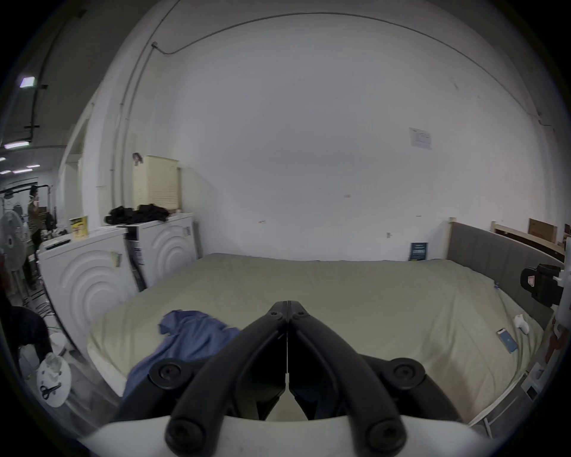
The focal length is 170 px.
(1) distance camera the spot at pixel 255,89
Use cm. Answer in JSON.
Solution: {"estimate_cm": 112.4}
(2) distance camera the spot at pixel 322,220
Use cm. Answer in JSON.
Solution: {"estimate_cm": 123.6}
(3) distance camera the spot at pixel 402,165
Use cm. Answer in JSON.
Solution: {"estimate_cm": 103.8}
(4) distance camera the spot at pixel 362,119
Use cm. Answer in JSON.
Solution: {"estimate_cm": 103.2}
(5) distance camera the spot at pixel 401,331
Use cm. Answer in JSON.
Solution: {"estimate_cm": 43.8}
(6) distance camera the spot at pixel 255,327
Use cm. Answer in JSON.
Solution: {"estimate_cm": 7.6}
